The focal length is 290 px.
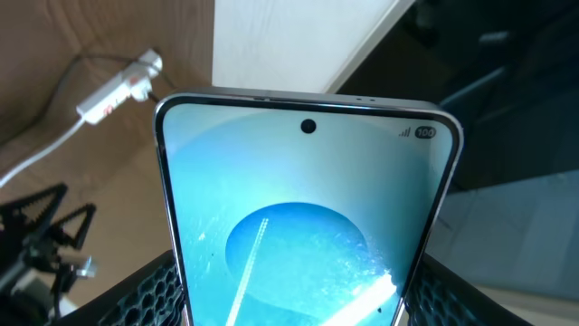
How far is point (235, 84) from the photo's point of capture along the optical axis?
1.02 metres

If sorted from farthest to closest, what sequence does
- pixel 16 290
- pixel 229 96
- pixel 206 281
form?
pixel 16 290 → pixel 206 281 → pixel 229 96

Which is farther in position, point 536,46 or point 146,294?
point 536,46

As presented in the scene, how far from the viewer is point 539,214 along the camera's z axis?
1358mm

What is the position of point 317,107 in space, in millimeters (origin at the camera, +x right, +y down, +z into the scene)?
(6, -12, 64)

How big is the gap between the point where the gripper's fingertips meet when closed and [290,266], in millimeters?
10

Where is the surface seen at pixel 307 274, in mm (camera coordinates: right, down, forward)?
(5, 33, 87)

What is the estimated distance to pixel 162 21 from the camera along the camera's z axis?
2.038 feet

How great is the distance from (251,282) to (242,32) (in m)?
0.79

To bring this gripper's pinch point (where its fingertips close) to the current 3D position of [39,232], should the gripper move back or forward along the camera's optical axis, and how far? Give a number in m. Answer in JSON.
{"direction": "forward", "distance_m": 0.301}

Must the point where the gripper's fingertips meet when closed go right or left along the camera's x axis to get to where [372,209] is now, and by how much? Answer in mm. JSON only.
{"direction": "right", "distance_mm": 22}

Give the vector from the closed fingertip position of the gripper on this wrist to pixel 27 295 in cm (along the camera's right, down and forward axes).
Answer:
(-36.8, 15.1, 31.2)

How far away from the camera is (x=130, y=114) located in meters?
0.79

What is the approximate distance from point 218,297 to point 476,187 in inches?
78.43

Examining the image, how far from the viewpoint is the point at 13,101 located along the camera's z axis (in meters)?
0.46

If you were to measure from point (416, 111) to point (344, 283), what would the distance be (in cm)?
5.5

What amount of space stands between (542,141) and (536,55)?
431 millimetres

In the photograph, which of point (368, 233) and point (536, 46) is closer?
point (368, 233)

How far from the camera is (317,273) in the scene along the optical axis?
8.7 centimetres

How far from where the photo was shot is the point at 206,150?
0.07 metres

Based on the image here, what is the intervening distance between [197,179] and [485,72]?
140.4cm

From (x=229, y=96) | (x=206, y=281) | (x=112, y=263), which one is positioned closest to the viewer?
(x=229, y=96)

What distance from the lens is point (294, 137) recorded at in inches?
2.66

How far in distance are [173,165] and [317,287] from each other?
0.06m

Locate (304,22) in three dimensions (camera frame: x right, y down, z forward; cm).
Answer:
(2.7, -29.5, 61.2)

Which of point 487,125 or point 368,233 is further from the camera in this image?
point 487,125

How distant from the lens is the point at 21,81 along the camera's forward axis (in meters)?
0.45
